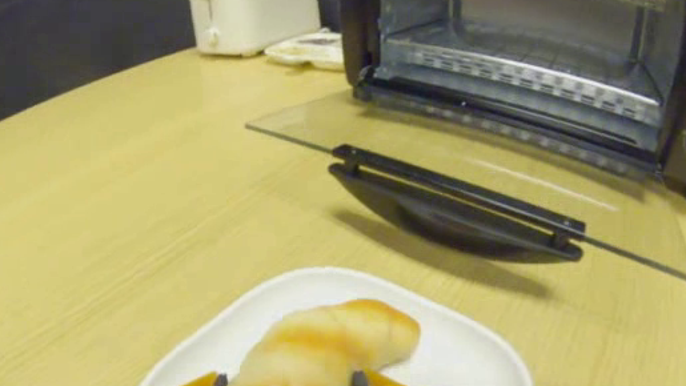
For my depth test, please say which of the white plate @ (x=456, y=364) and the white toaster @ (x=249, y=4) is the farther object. The white toaster.
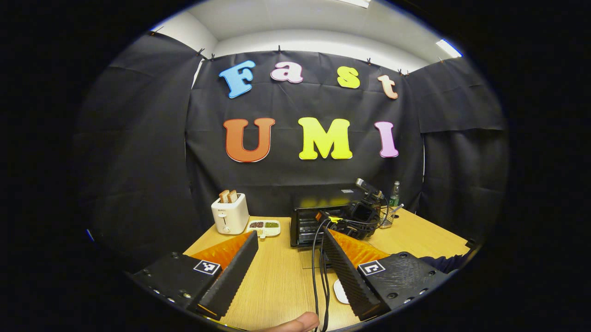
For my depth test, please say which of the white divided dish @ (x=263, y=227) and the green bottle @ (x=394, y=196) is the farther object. The green bottle.
